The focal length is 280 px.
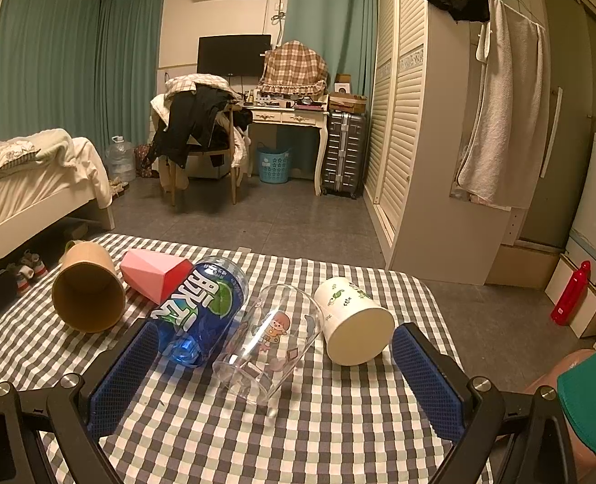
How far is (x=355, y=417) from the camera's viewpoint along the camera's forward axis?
210 mm

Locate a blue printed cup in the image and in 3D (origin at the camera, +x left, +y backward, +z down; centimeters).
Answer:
(204,311), at (7.8, -22.5, 5.9)

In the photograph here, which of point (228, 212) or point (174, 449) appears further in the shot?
point (228, 212)

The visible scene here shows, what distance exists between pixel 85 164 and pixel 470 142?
6.191ft

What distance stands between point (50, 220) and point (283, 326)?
1.390 metres

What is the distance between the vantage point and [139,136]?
8.996 feet

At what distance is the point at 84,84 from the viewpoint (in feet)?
7.144

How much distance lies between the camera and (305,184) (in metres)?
2.585

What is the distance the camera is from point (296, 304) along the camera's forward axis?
0.232 m

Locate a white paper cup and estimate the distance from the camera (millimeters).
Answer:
(352,319), 238 millimeters

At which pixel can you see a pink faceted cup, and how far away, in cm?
(157, 271), 27.3 cm

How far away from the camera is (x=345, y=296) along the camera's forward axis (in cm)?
26.1

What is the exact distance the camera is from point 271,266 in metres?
0.410

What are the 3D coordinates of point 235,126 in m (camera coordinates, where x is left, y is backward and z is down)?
(0.421, -1.808, -0.805)

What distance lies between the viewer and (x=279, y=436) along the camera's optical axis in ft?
0.621

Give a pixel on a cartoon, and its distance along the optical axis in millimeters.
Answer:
(269, 342), 199 millimeters

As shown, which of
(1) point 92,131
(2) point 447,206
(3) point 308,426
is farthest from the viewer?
(1) point 92,131

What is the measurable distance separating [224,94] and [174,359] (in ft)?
5.555

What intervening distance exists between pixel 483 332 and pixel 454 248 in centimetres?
43.6

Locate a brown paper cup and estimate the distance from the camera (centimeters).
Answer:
[90,292], 28.8 centimeters

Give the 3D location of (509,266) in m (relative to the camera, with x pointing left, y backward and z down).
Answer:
(-1.212, -1.273, 0.139)

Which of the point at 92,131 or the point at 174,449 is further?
the point at 92,131
